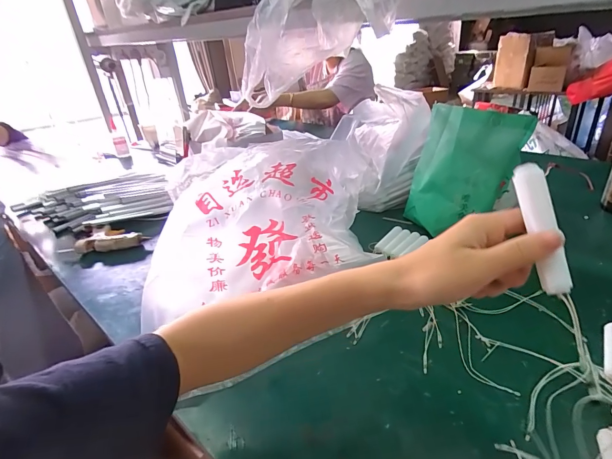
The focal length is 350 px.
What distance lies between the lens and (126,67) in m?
2.476

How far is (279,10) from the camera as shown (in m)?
0.565

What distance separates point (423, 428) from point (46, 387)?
33.0cm

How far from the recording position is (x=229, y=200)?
1.779 ft

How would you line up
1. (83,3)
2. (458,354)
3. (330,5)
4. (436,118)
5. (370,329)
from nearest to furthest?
(458,354)
(370,329)
(330,5)
(436,118)
(83,3)

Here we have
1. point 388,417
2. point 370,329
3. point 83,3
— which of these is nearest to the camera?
point 388,417

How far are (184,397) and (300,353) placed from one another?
0.469 ft

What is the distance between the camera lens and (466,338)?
0.454 metres

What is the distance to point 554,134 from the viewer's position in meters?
1.849

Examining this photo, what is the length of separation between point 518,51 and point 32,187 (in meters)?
2.487

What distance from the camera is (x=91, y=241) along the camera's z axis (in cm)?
76.1

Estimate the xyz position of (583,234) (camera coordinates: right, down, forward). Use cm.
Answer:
(53.6, 1.0, 63.6)

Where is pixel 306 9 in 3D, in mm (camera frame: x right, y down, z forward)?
(2, -392, 624)

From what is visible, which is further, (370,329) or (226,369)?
(370,329)

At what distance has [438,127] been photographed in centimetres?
68.2

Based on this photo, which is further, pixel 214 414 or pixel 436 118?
pixel 436 118

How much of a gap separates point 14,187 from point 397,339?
112.7cm

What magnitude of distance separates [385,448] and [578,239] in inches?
21.37

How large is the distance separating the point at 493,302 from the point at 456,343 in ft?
0.321

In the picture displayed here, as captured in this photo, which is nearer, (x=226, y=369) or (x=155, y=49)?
(x=226, y=369)

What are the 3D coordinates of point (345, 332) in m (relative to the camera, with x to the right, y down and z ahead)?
(0.057, 0.143, 0.484)

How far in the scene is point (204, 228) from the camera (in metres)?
0.613

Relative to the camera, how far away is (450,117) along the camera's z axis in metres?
0.636
